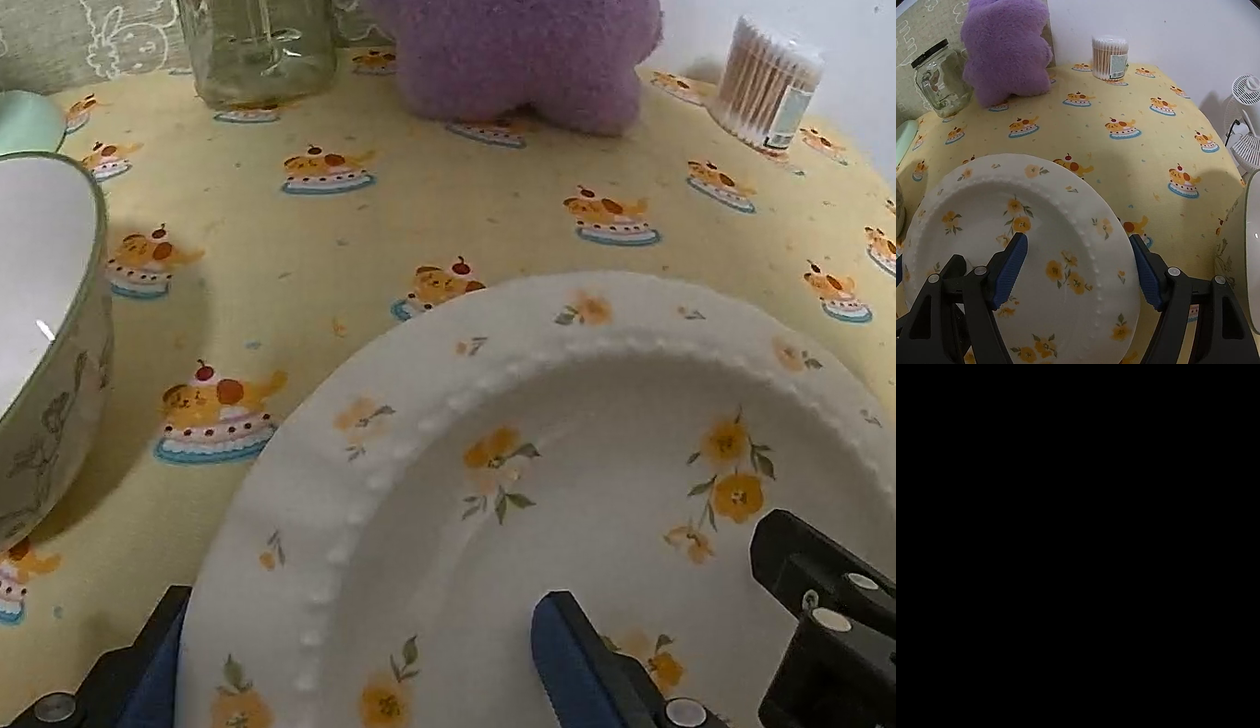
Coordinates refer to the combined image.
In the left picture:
* **deeper object, the white plate located at column 548, row 503 vs the yellow tablecloth located at column 270, row 235:** the yellow tablecloth
* **3D dist the white plate located at column 548, row 503 to the spot at column 388, row 660:** 2.1 inches
* **camera depth of the spot at column 280, row 581:** 3.8 inches
* **3D distance between the spot at column 803, row 375 and the yellow tablecloth located at column 270, row 235:** 7.2 inches
